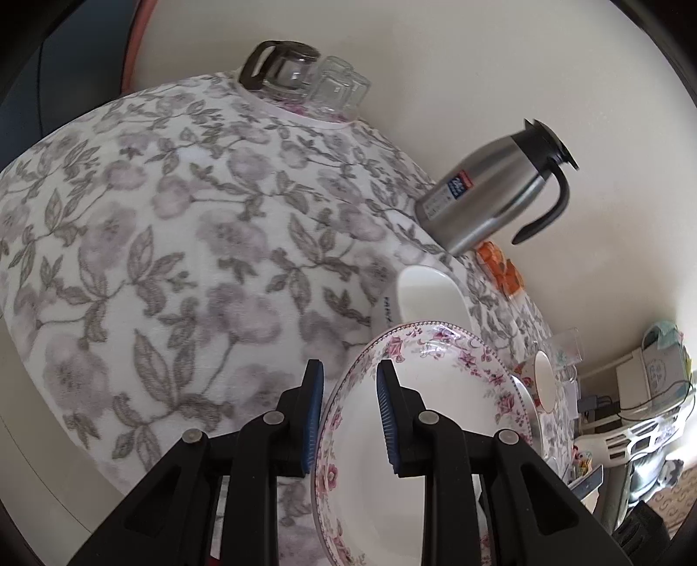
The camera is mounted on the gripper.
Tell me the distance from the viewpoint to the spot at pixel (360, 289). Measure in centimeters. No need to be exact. 29 cm
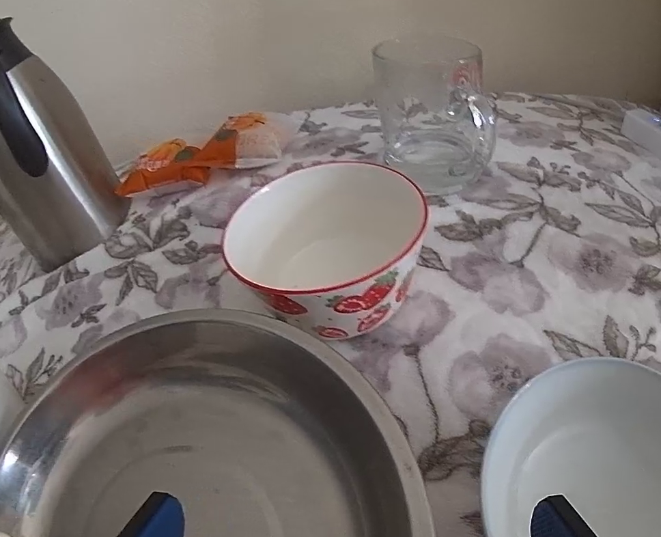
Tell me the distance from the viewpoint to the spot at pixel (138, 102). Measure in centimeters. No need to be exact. 50 cm
